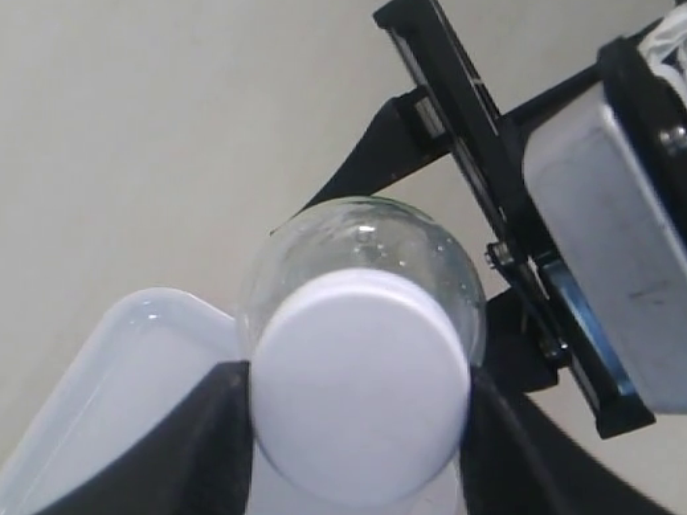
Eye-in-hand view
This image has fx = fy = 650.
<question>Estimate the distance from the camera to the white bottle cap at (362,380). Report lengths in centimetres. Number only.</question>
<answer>10.6</answer>
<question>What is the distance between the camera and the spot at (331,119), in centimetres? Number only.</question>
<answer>34.9</answer>
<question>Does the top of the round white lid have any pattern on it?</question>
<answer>No, it looks plain</answer>
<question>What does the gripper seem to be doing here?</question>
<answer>It seems to be gripping a clear container with a white lid, perhaps to pick it up or move it.</answer>
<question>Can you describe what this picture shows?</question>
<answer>A clear container with a round white lid is held up close to the camera between dark gripper fingers, with a white tray and a black and silver mechanical device on a plain pale surface behind it.</answer>
